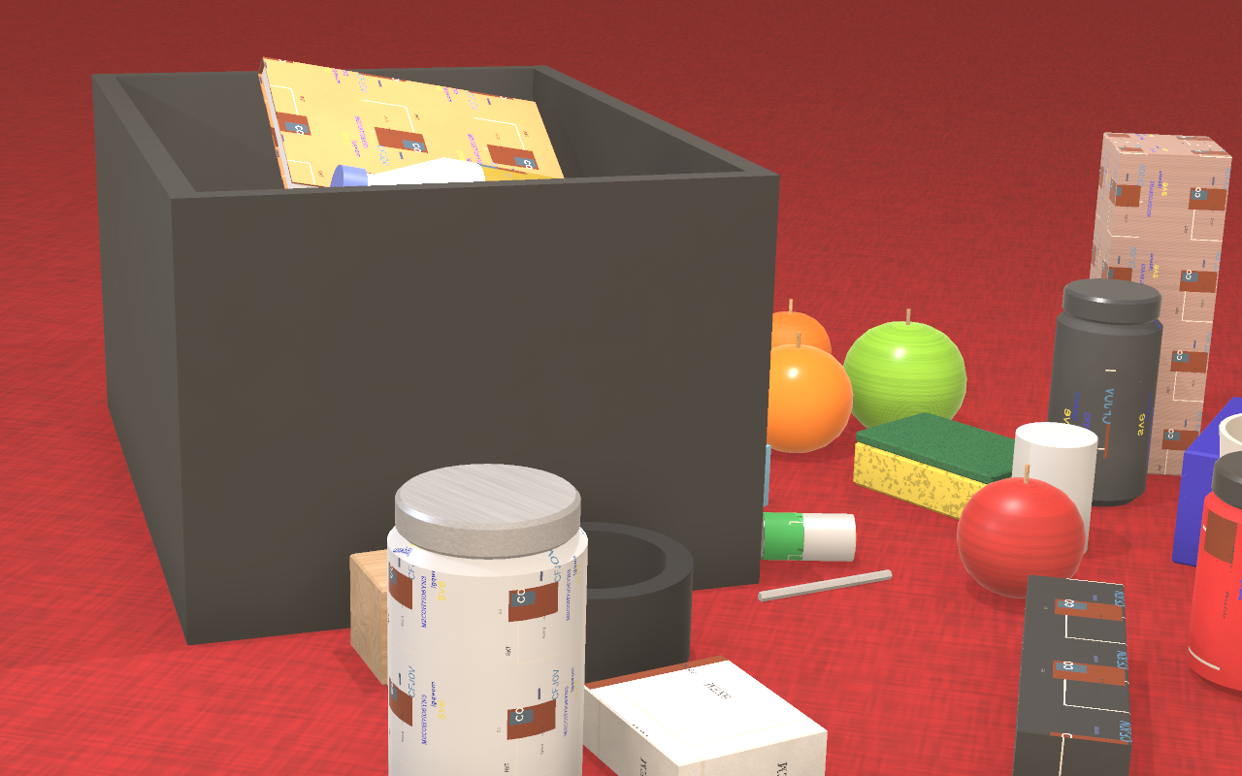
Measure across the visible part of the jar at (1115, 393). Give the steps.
Actual size ≈ 6.0 cm
Endpoints: (1051, 386), (1155, 398)
Size in pixels = √((1155 - 1051)² + (398 - 386)²) = 105 px
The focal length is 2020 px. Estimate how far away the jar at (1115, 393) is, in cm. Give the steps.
Depth = focal length · actual size / size in pixels = 2020 · 6.0 / 105 = 115.4 cm
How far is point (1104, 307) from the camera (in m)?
1.166
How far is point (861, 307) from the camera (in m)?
1.650
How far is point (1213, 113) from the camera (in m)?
2.715
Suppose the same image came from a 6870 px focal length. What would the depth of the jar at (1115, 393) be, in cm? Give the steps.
Depth = focal length · actual size / size in pixels = 6870 · 6.0 / 105 = 392.6 cm
